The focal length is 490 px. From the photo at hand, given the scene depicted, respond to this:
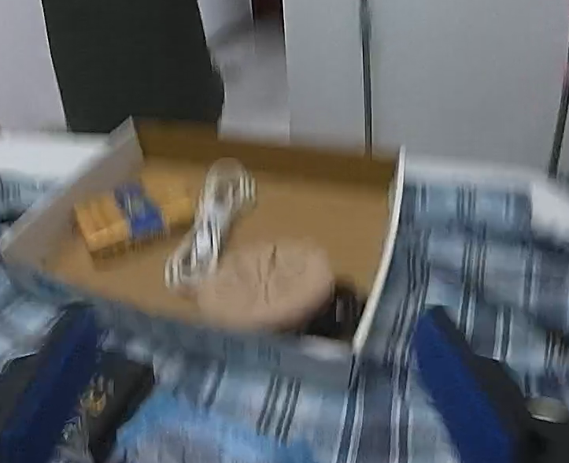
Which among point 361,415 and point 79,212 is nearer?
point 361,415

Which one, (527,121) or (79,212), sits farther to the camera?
(527,121)

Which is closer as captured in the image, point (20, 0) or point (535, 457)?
point (535, 457)

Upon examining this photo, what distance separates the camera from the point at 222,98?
1301 mm

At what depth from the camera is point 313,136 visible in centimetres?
152.8

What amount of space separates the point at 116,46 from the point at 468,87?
94.8cm

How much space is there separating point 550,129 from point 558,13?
0.341 m

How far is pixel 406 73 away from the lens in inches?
51.39

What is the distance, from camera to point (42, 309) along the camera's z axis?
30.1 cm

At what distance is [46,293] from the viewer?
291 mm

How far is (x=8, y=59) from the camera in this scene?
5.774ft

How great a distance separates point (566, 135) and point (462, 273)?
1.213 meters

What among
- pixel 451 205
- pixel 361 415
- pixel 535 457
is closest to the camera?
pixel 535 457

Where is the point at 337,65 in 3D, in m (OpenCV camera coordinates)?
(0.160, -0.483, 1.359)

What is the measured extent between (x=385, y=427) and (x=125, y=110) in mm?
1063

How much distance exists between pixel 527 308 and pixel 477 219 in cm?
10.4

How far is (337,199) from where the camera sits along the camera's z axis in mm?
377

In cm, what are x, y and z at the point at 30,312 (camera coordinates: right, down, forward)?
(-17.3, 6.0, 29.7)

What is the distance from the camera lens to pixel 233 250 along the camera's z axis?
0.338m

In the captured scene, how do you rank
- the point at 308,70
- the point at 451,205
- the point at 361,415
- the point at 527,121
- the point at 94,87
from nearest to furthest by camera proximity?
the point at 361,415, the point at 451,205, the point at 94,87, the point at 527,121, the point at 308,70

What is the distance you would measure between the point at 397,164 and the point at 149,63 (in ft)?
2.854

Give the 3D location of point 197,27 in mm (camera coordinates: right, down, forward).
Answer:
(-206, -484, 1071)

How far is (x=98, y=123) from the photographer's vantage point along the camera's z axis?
1.125m
